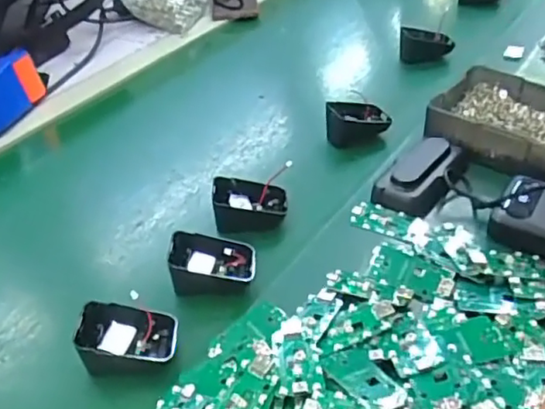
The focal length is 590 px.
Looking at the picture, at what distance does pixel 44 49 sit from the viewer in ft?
2.957

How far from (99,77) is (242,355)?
1.856 feet

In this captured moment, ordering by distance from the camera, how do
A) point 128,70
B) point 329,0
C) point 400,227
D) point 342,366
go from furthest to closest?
1. point 329,0
2. point 128,70
3. point 400,227
4. point 342,366

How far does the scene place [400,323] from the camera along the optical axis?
423 mm

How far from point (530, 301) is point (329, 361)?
162mm

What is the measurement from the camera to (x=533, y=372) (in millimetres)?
393

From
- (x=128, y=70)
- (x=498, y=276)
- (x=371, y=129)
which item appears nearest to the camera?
(x=498, y=276)

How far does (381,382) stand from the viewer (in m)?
0.381

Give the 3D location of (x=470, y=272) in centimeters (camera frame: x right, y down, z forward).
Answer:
(15.3, 5.2, 46.7)

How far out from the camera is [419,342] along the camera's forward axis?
0.408 meters

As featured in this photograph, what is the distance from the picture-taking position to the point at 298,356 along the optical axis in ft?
1.316

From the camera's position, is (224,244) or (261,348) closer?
(261,348)

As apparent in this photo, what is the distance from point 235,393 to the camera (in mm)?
381

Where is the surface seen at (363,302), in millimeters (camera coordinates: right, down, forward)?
(67, 72, 443)

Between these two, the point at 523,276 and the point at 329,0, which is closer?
the point at 523,276

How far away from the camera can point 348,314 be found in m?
0.435

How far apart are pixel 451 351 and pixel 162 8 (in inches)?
28.87

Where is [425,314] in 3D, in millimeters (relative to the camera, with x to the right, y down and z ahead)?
(111, 79, 437)

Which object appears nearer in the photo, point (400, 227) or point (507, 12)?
point (400, 227)

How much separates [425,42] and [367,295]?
0.443 metres

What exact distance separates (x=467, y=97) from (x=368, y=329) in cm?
33.5

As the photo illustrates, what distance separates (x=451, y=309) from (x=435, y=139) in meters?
0.199

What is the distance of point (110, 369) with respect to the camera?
41.2 centimetres
